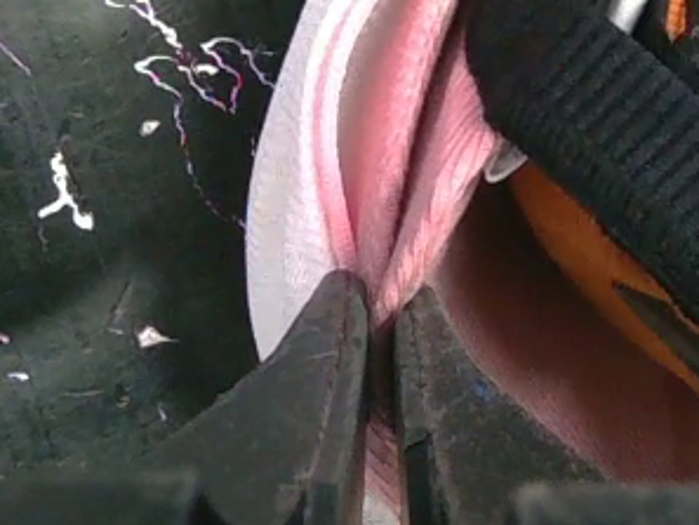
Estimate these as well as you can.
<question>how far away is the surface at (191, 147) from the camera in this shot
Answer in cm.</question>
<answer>19.7 centimeters.</answer>
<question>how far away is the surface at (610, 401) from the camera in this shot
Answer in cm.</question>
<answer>16.6 centimeters.</answer>
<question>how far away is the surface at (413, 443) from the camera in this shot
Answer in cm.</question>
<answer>8.8 centimeters.</answer>
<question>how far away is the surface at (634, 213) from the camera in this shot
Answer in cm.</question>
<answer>12.4 centimeters.</answer>
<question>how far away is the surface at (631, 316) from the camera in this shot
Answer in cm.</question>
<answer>15.3 centimeters.</answer>
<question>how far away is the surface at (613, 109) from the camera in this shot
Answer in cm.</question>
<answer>12.3 centimeters.</answer>
